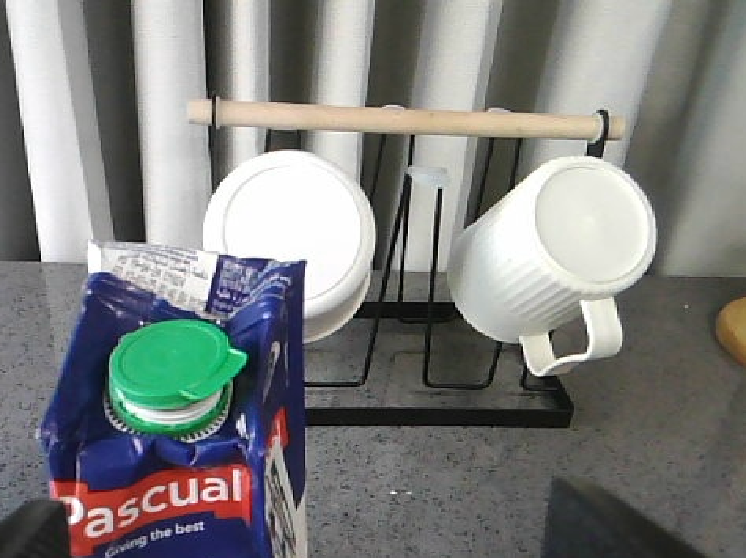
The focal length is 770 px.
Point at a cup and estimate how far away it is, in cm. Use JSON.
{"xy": [550, 258], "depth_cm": 37.8}
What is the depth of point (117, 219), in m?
0.61
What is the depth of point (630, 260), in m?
0.39
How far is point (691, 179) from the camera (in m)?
0.64
